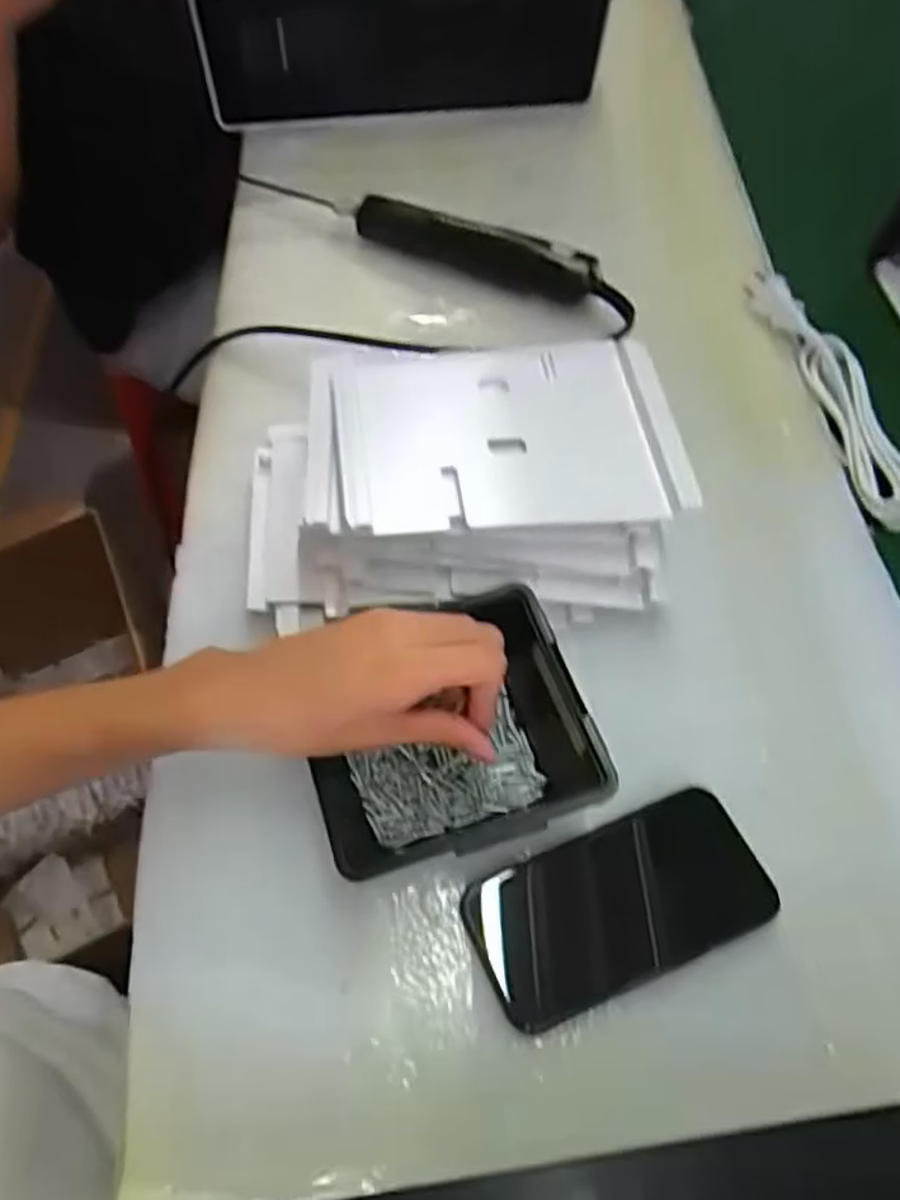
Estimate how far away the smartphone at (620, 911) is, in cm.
37.6
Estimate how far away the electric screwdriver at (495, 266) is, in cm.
56.8
